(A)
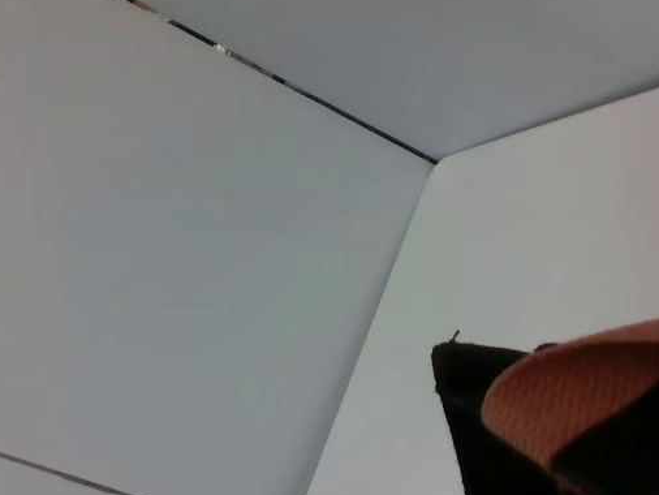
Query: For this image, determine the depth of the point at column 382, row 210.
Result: about 801mm
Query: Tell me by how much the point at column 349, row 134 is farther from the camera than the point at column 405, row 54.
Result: about 158mm
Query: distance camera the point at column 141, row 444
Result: about 710mm
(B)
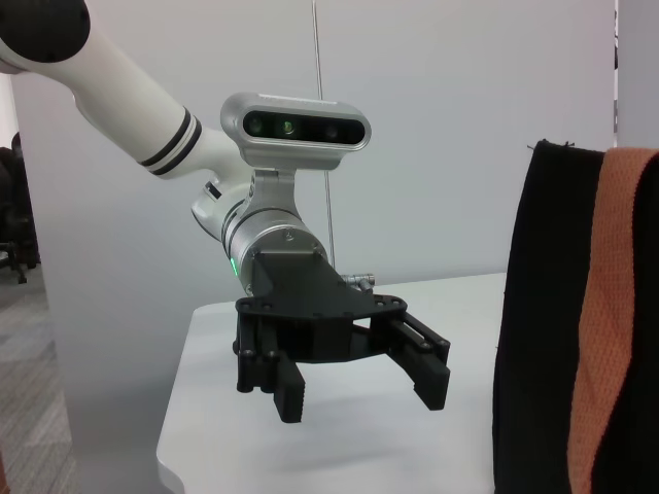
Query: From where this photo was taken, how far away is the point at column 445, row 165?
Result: about 871mm
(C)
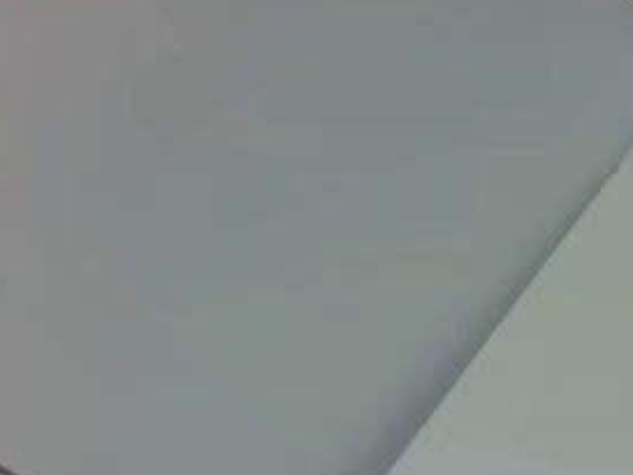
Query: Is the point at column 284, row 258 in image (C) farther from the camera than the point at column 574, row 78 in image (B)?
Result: no
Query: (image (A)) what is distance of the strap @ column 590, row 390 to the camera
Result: about 181mm
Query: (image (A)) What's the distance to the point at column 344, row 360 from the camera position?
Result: about 780mm
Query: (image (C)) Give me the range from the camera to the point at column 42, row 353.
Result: about 719mm
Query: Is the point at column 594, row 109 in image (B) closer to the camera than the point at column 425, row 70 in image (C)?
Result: no
